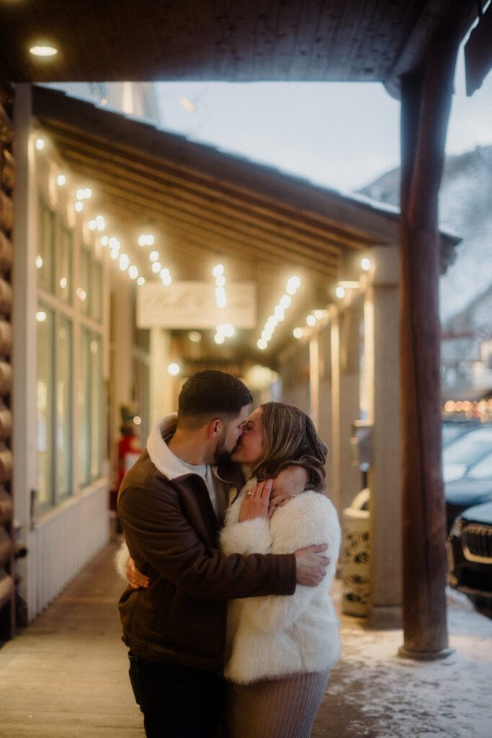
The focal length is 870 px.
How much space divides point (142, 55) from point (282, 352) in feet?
57.5

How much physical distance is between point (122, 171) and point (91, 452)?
4.41m

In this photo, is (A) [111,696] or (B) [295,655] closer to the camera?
(B) [295,655]

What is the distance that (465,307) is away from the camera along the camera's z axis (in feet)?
245

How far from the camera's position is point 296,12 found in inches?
221

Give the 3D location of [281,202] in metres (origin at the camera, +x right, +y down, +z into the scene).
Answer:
(0.32, -1.49, 7.86)

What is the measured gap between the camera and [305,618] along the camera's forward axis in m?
3.01

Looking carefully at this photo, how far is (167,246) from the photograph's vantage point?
40.1ft

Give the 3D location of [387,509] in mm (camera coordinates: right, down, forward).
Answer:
(1262, 1259, 7816)

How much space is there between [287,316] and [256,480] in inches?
485

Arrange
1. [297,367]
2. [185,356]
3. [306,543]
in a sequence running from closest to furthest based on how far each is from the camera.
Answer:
[306,543]
[297,367]
[185,356]

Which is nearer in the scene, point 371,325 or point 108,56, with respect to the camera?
point 108,56

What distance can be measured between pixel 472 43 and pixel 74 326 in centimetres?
656

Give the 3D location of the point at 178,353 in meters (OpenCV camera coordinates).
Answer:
(-2.19, -0.50, 28.23)

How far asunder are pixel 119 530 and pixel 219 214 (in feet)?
21.5

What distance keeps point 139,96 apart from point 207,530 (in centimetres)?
1695

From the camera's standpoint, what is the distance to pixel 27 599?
7.34 metres

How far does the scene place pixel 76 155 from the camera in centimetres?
891

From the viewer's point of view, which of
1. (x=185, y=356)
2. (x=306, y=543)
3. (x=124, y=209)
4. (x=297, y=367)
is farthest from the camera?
(x=185, y=356)

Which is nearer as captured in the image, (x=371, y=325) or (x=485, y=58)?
(x=485, y=58)

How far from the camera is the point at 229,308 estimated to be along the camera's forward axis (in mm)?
11258

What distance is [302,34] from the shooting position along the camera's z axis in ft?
19.4

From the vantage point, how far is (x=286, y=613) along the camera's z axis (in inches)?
115
